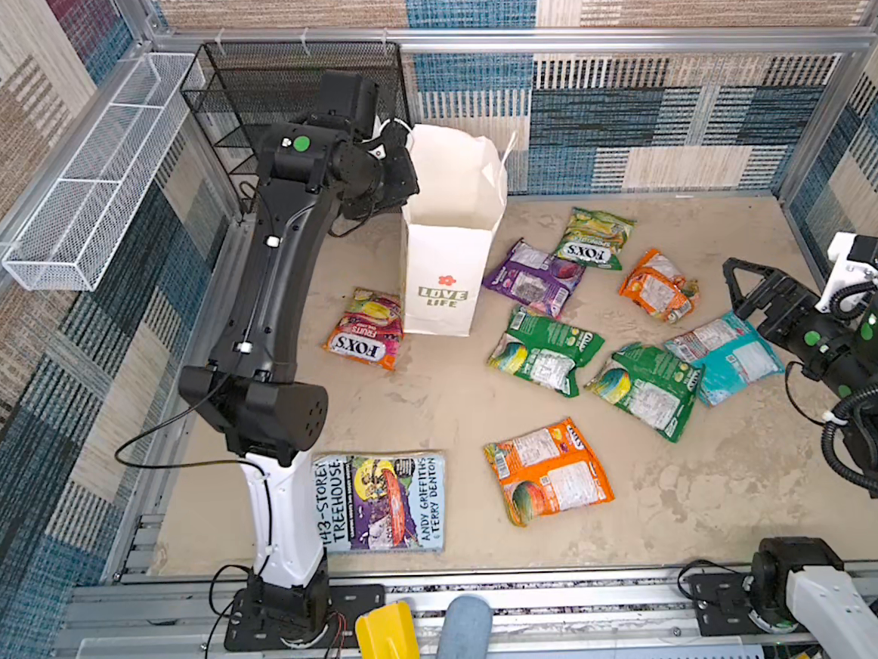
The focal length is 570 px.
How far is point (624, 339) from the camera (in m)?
1.025
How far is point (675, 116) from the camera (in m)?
1.146
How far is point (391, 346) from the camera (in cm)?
97.4
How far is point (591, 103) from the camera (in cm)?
111.6
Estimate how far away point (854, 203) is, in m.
1.066
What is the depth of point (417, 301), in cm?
87.4
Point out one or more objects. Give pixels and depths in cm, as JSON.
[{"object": "yellow green Fox's candy bag", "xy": [591, 237], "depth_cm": 112.7}, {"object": "green spring tea candy bag", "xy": [539, 348], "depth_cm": 97.0}, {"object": "purple berries candy bag", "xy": [539, 279], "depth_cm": 107.2}]
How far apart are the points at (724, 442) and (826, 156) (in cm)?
62.9
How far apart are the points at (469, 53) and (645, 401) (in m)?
0.668
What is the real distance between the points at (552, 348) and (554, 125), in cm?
45.6
